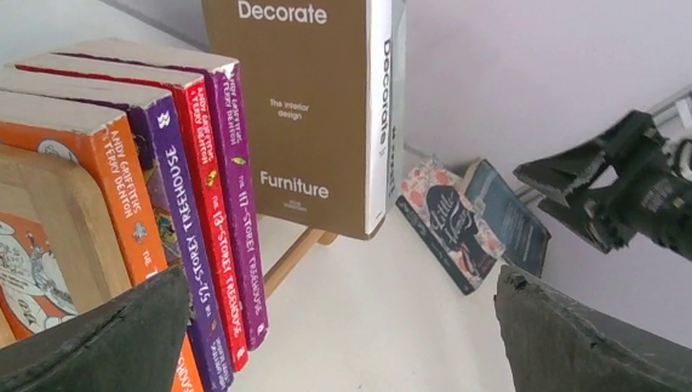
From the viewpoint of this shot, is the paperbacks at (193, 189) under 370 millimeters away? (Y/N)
Y
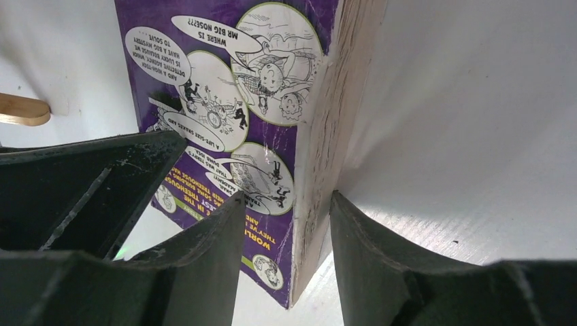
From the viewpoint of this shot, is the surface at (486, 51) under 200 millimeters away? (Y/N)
Y
